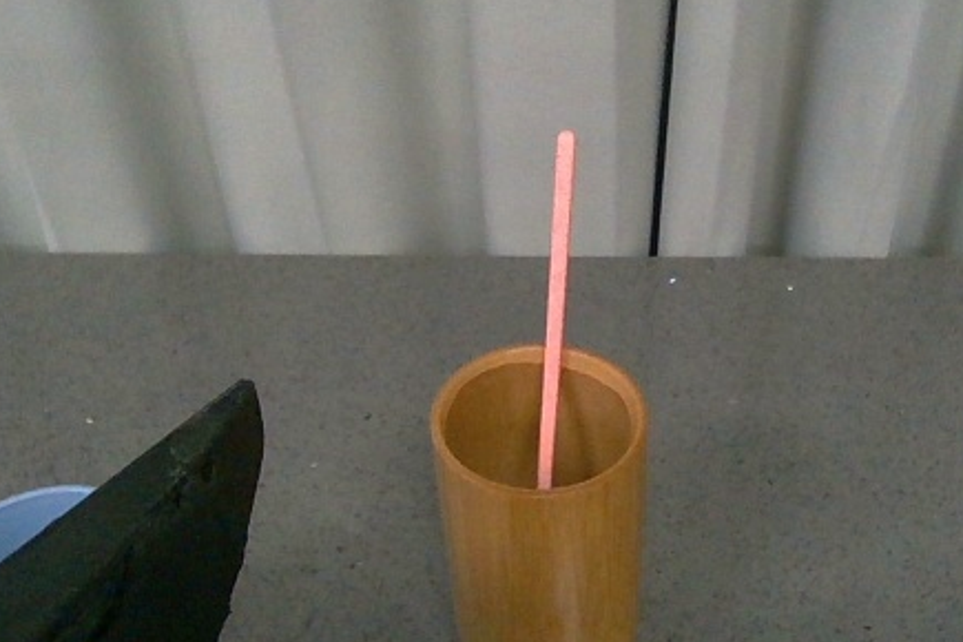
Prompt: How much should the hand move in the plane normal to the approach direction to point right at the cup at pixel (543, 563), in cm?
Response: 0.5 cm left; 19.1 cm down

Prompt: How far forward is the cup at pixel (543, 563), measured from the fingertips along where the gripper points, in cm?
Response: 12.9 cm

